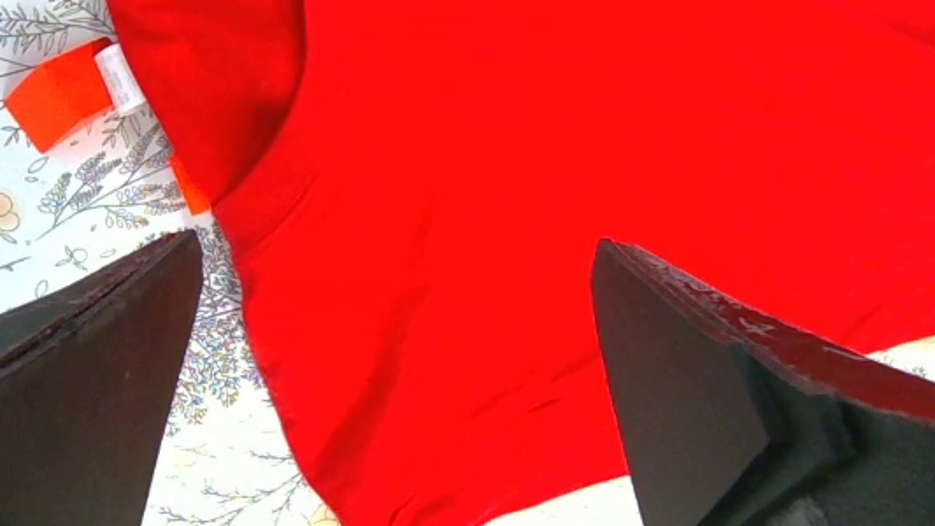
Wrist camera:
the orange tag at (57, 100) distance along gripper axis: 11.8 centimeters
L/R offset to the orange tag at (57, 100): 12.8 centimeters to the left
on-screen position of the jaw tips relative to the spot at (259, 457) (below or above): above
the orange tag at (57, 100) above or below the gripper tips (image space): above
